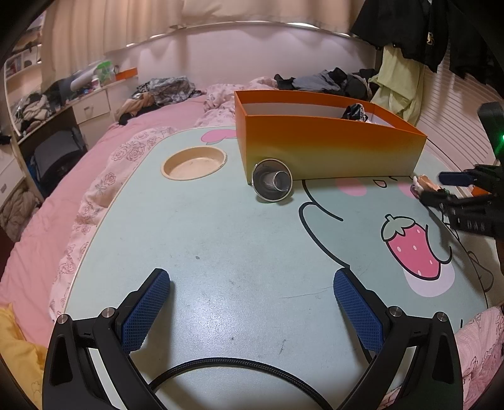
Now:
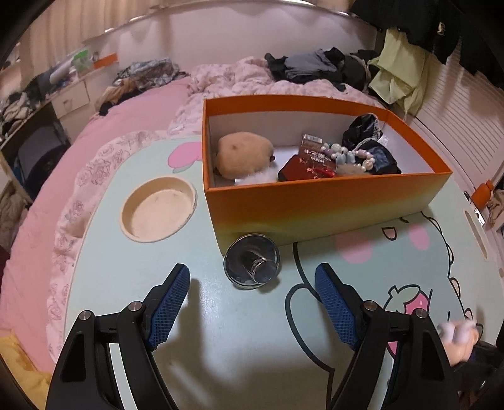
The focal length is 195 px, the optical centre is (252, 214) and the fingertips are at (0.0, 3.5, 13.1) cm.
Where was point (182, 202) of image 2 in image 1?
[213, 164]
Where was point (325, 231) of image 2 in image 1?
[327, 173]
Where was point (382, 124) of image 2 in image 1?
[370, 115]
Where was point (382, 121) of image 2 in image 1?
[370, 113]
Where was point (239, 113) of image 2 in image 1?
[261, 103]
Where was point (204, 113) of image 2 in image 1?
[239, 97]
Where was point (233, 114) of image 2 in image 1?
[256, 103]
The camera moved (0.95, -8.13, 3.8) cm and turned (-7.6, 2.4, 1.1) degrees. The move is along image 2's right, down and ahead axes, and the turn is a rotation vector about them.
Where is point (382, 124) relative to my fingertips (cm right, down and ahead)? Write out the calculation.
In image 1: (370, 115)
Lens distortion: too large to triangulate
Depth by eye ≈ 20.0 cm
Right of the camera ≈ 17.8 cm
Down from the camera ≈ -12.2 cm
Offset = (right, down, depth) − fingertips = (17.8, -12.2, 20.0) − (0.0, 3.5, 13.1) = (17.8, -15.7, 6.9) cm
Between the fingers? no
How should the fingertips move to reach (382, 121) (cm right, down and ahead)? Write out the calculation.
In image 1: (370, 113)
Lens distortion: too large to triangulate
Depth by eye ≈ 19.6 cm
Right of the camera ≈ 17.6 cm
Down from the camera ≈ -12.6 cm
Offset = (right, down, depth) − fingertips = (17.6, -12.6, 19.6) − (0.0, 3.5, 13.1) = (17.6, -16.1, 6.5) cm
Between the fingers? no
